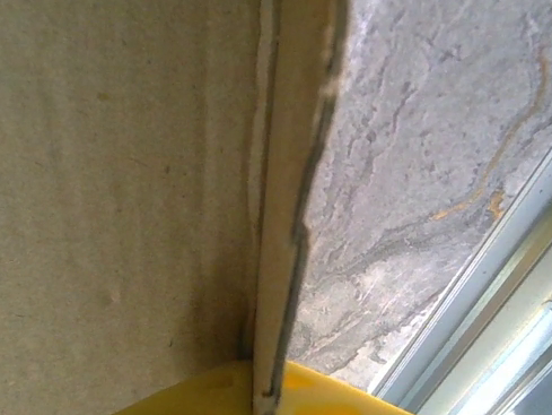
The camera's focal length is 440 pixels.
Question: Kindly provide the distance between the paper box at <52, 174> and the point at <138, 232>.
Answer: 0.7 inches

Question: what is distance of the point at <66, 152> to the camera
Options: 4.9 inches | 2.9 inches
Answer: 2.9 inches

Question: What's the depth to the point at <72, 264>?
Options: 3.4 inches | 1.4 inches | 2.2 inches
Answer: 3.4 inches

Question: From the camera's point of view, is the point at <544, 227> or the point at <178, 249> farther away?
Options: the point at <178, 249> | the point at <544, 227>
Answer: the point at <544, 227>

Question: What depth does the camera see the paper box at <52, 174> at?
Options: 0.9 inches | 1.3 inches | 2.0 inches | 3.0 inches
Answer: 3.0 inches

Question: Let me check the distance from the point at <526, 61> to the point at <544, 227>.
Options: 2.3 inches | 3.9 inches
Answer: 2.3 inches

